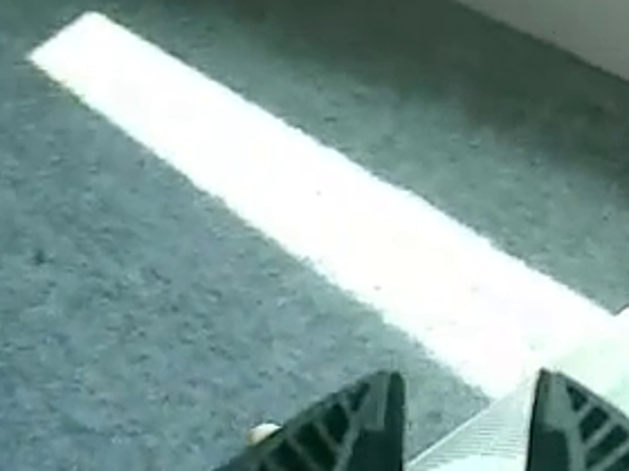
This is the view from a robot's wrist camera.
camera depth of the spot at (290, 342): 37.7 centimeters
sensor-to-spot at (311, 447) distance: 11.6 centimeters
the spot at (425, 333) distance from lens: 38.2 centimeters
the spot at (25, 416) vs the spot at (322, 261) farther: the spot at (322, 261)
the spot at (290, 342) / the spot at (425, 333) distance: 5.0 centimeters
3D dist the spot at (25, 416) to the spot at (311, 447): 25.4 centimeters
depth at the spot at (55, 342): 37.6 centimeters
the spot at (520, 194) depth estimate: 45.5 centimeters
